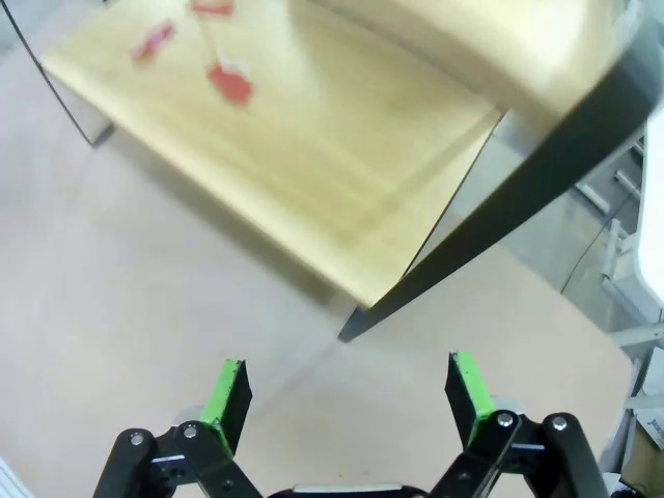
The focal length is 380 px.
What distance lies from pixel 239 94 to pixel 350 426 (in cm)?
32.1

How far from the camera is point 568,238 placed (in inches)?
59.12

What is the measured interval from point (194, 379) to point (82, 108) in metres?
0.411

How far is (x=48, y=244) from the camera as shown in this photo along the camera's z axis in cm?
36.4

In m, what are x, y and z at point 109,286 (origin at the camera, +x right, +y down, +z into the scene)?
(-0.246, 0.029, 0.362)

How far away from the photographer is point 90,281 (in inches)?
14.18

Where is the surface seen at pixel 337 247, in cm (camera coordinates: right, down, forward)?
(0.3, -0.8, 23.2)

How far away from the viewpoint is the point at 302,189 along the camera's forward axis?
0.786ft

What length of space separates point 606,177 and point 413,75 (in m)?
2.109

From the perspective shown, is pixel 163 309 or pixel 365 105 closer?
pixel 365 105

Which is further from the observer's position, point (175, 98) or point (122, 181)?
point (122, 181)

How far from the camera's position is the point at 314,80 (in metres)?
0.268

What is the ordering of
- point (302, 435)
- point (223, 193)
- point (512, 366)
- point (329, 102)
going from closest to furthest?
point (223, 193), point (329, 102), point (302, 435), point (512, 366)

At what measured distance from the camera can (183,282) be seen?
37.4 centimetres

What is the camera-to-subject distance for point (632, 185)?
1.707 metres

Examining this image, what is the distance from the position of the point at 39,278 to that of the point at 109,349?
0.134m

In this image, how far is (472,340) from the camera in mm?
394

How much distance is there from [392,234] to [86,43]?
1.112 ft

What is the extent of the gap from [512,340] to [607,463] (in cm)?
146.3

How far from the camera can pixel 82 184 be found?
15.36 inches

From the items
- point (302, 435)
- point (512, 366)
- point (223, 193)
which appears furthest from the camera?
point (512, 366)

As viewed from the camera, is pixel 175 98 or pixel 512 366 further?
pixel 512 366

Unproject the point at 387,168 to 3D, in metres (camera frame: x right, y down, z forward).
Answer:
(0.038, -0.064, 0.252)
